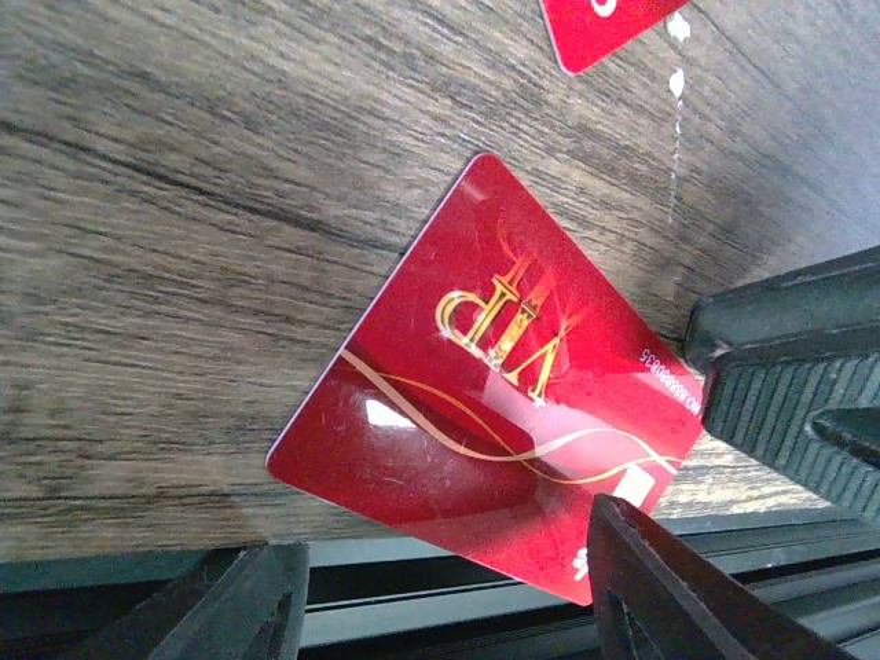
* **the red card located at column 499, row 391 L-R distance from jaws:** 8 mm to the right.
* **range to the red card located at column 499, row 391:** 88 mm.
* **TCP vertical move in camera frame for the red card located at column 499, row 391:** Up.
